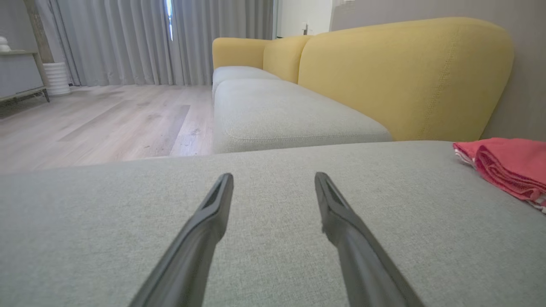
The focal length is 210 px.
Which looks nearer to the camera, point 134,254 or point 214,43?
point 134,254

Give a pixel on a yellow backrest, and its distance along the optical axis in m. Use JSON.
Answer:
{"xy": [405, 73], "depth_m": 0.649}

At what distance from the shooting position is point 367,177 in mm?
289

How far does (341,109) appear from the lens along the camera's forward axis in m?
0.77

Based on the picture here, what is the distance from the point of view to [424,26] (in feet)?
2.01

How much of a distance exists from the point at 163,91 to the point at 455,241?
3.17m

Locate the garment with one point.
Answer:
(508, 164)

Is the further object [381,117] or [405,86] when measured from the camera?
[381,117]

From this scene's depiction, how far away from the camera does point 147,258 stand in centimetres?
16.5

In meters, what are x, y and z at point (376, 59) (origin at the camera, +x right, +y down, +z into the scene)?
(0.390, -0.387, 0.767)

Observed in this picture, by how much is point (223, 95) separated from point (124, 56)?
3001 mm

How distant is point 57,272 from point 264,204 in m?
0.18

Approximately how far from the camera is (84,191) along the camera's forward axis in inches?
9.65

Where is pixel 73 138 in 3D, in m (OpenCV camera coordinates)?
(-1.272, -0.152, 1.276)

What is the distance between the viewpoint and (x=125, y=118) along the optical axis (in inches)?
65.28

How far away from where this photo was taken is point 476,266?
0.17 m

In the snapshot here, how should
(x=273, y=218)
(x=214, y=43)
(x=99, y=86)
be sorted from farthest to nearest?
1. (x=99, y=86)
2. (x=214, y=43)
3. (x=273, y=218)

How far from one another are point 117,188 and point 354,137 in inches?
22.28

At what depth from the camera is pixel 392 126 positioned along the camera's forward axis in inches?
27.73
